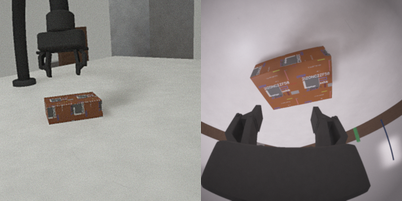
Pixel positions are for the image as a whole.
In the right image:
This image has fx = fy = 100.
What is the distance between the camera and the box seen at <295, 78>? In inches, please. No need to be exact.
I'd estimate 6 in.

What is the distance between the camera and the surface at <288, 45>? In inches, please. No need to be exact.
I'd estimate 6 in.

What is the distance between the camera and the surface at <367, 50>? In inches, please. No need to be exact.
I'd estimate 6 in.

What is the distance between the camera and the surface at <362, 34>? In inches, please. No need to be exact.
I'd estimate 5 in.

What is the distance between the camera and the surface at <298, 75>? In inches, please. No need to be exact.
I'd estimate 6 in.

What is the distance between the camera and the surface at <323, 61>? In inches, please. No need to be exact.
I'd estimate 5 in.

